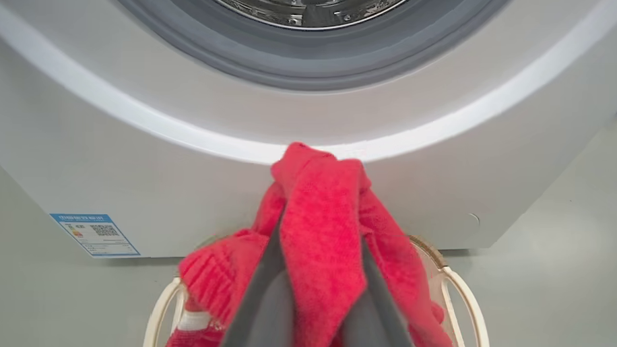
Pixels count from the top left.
From the camera's viewpoint, is point x=62, y=149 closer in than point x=124, y=319? (yes/no)
Answer: yes
From the camera's viewpoint, is point x=475, y=50 closer in than point x=556, y=217? (yes/no)
Answer: yes
From the camera's viewpoint, is point x=469, y=302 closer in than point x=6, y=91? (yes/no)
Answer: no
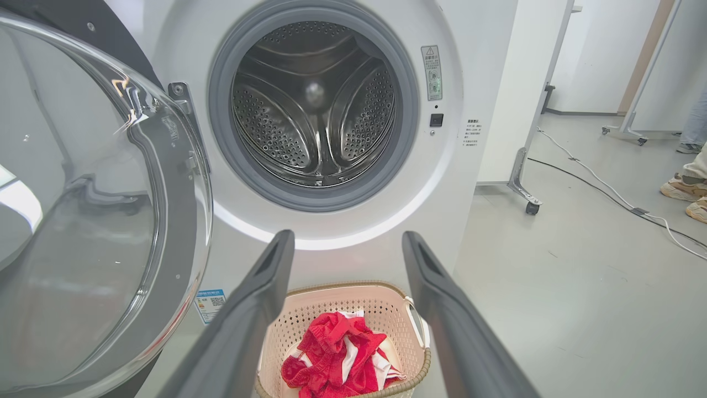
From the camera's viewpoint, is the basket @ x=332, y=303 closer in than the steel drum @ x=315, y=105? (yes/no)
Answer: yes
From the camera's viewpoint, is point x=614, y=131 closer in than point x=302, y=195? (yes/no)
Answer: no
From the camera's viewpoint, is point x=395, y=249 closer in than point x=318, y=47? (yes/no)
Answer: yes
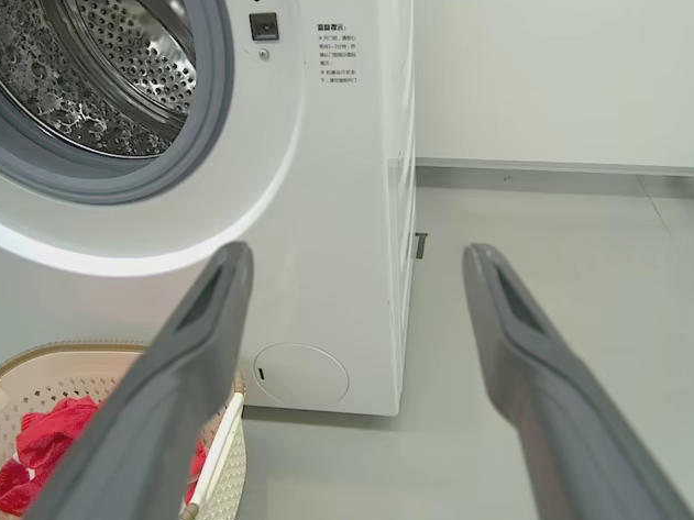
From the camera's viewpoint, is point x=584, y=2 closer in than point x=665, y=413? (yes/no)
Answer: no
From the camera's viewpoint, is point x=211, y=43 closer in than point x=10, y=58? (yes/no)
Answer: yes
From the camera's viewpoint, is point x=437, y=371 closer in than point x=242, y=225? (yes/no)
Answer: no
